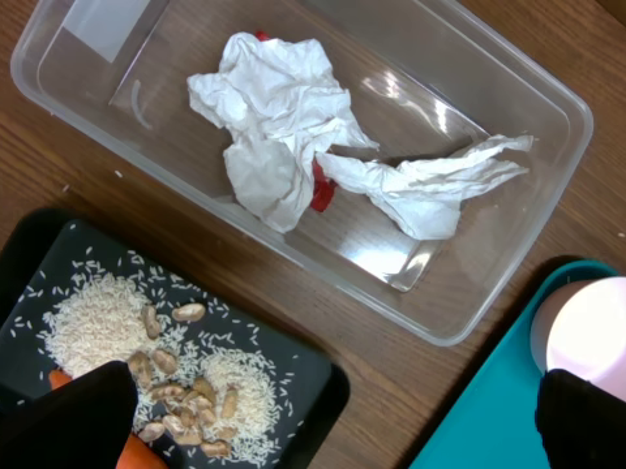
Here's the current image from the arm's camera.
In this picture, how far from the camera is the black tray at pixel (x=4, y=382)? Tell me briefly. Answer: Looks like 33.1 cm.
How far to the side of the end effector does the black tray at pixel (x=4, y=382) lie? Answer in a sentence. Answer: It comes to 26.4 cm left.
